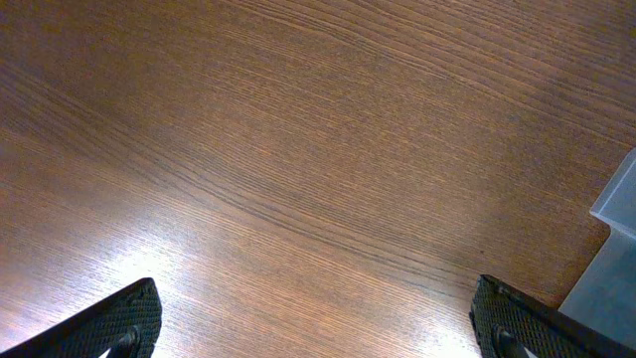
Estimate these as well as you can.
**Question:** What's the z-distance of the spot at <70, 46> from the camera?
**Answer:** I'd estimate 28.5 cm.

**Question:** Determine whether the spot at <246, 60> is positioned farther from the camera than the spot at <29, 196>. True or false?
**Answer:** false

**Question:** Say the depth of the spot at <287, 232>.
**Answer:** Roughly 29.2 cm.

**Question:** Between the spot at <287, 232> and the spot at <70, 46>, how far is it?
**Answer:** Close to 25.6 cm.

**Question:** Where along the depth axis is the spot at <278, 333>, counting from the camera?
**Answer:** 31.3 cm or so.

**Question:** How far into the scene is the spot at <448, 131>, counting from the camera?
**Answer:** The camera is 25.8 cm from the spot at <448, 131>.

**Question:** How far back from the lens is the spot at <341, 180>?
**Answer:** Roughly 27.7 cm.

